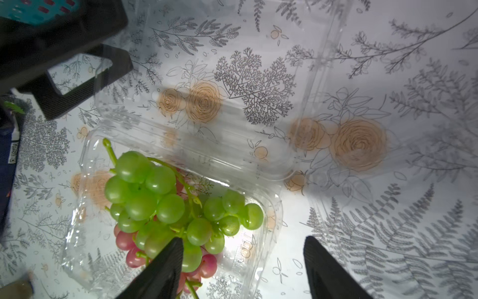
Ignoring sideways offset, the container @ [213, 85] is ahead of the fingertips along the gripper's pointing direction by 11.8 cm.
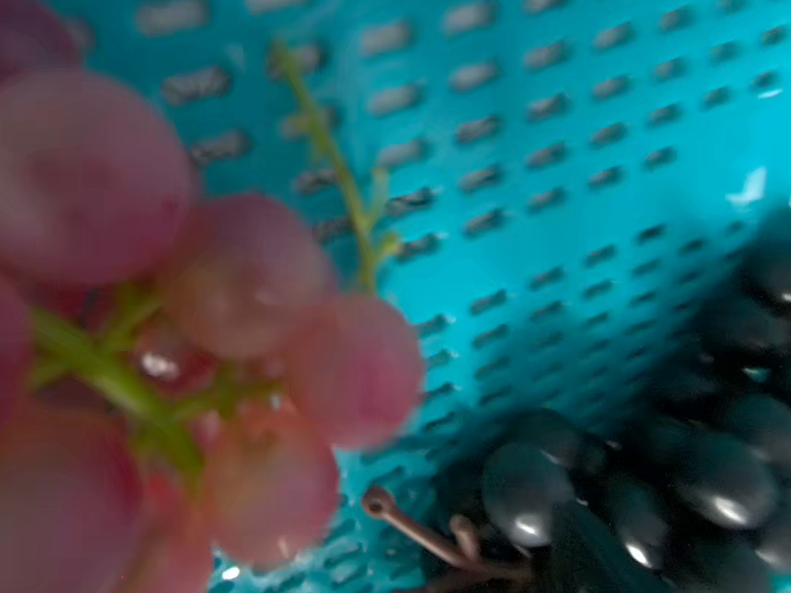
Ignoring sideways offset, the teal basket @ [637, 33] is ahead of the fingertips along the gripper's pointing direction by 3.8 cm.
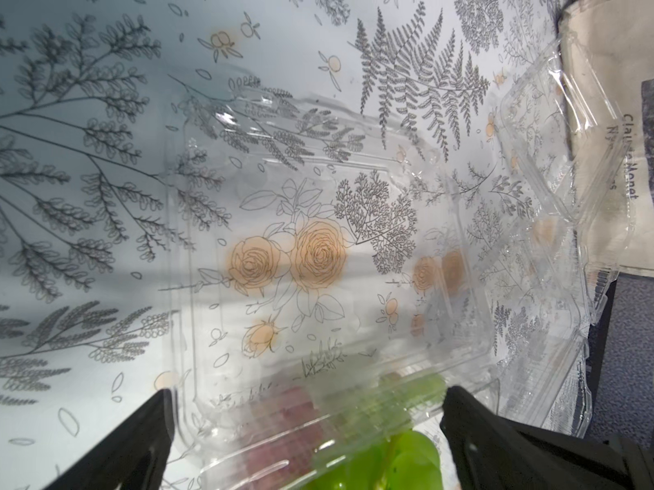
Ignoring sideways offset, the container @ [328, 295] is ahead of the fingertips along the gripper's pointing direction by 7.9 cm.
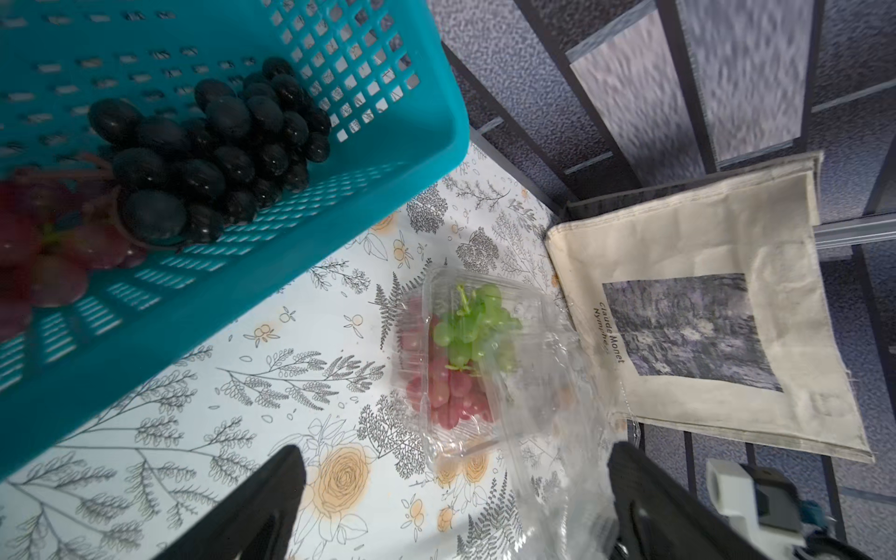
Ignoring sideways offset, the teal basket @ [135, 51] is ahead of the fingertips along the gripper's pointing direction by 13.7 cm.
